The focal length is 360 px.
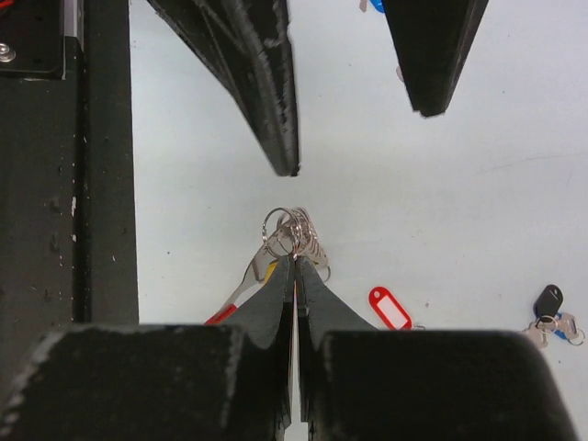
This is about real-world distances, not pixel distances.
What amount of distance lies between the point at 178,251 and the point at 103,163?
0.10 metres

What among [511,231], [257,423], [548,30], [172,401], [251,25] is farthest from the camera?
[548,30]

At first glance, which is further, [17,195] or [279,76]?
[17,195]

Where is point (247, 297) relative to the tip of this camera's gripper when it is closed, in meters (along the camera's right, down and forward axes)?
(-0.040, 0.043, 0.141)

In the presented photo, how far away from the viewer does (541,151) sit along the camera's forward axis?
42.8 centimetres

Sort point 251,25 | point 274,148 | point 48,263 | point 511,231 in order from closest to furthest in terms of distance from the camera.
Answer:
point 251,25
point 274,148
point 48,263
point 511,231

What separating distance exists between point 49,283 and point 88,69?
187mm

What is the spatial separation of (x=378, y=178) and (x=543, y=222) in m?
0.21

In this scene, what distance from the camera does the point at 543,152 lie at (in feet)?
1.41

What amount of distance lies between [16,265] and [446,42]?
29.4 centimetres

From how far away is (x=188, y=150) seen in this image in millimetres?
307

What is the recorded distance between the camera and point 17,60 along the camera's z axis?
0.913 ft

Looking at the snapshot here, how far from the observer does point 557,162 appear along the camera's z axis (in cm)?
43.1

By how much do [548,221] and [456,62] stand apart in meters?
0.38

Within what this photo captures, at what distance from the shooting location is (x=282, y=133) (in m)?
0.10

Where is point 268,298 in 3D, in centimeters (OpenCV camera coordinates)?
(-0.8, 2.0, 9.8)

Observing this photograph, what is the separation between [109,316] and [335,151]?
23.9 centimetres

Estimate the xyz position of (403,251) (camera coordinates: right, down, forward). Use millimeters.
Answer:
(100, 27, 341)

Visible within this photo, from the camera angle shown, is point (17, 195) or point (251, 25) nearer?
point (251, 25)

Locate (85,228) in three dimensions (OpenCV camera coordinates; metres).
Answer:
(-0.165, 0.004, 0.276)

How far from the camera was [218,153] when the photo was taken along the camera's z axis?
31.4 centimetres

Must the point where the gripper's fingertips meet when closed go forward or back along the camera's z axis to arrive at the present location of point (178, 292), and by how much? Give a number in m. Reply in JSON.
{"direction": "forward", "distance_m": 0.128}

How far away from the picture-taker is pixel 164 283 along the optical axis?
276mm

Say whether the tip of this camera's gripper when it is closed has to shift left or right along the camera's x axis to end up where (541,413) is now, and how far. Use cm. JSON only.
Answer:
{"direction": "right", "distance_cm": 2.1}

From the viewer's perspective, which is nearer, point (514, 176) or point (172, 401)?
point (172, 401)

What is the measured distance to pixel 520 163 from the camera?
0.41 m

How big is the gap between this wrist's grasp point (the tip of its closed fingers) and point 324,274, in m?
0.17
